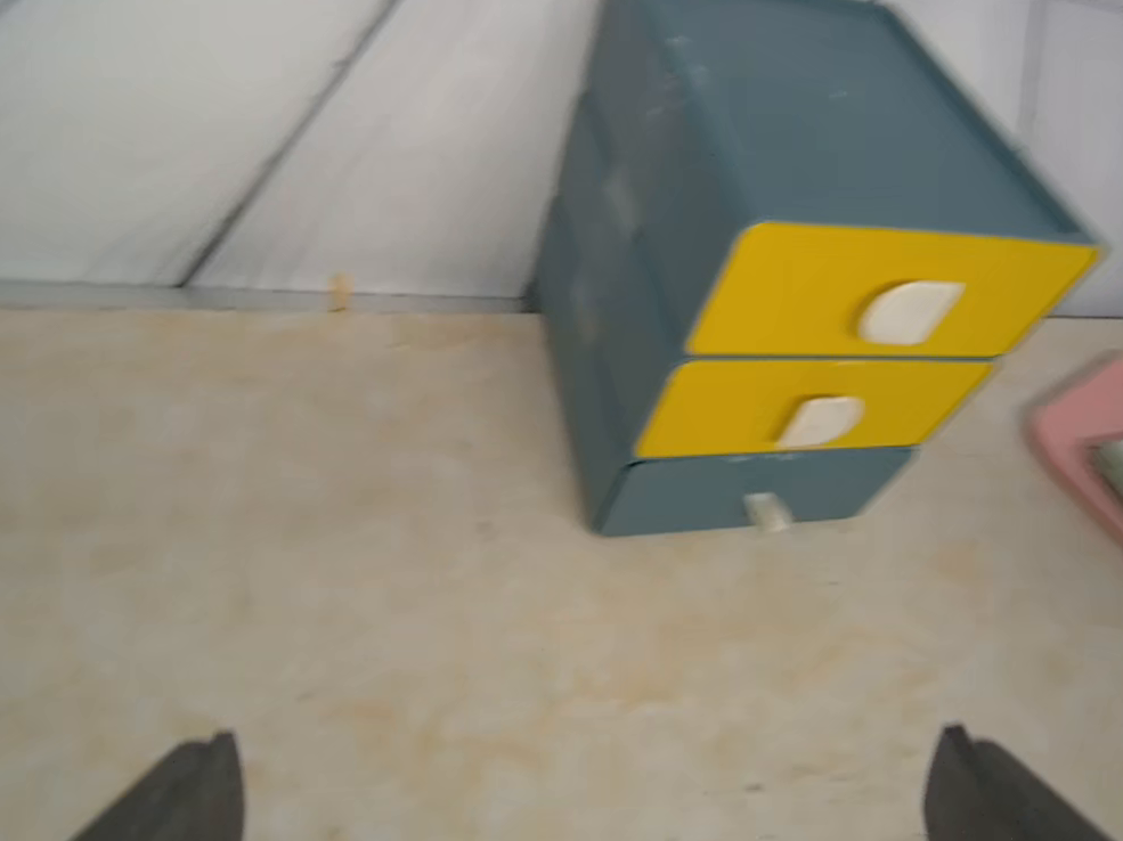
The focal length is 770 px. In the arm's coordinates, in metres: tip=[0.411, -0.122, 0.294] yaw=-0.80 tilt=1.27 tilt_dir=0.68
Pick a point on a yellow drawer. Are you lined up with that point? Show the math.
Yellow drawer: at (731, 403)
Spot straight below the gripper: below the picture
Error right in the picture ~ 0.130 m
Error up in the picture ~ 0.201 m
Picture right, in the arm's axes = (cos(yaw), sin(yaw)) = (cos(-0.80), sin(-0.80)) = (0.697, -0.717)
Picture up, in the arm's axes = (-sin(yaw), cos(yaw)) = (0.717, 0.697)
Move = error right * picture right + error up * picture up = 0.130 * (0.697, -0.717) + 0.201 * (0.717, 0.697) = (0.235, 0.047) m
Goal = tip + move = (0.411, -0.122) + (0.235, 0.047) = (0.646, -0.075) m
Distance to move = sqrt(0.235**2 + 0.047**2) = 0.240 m
Lined up (within 0.02 m)? 0.240 >= 0.02, so no
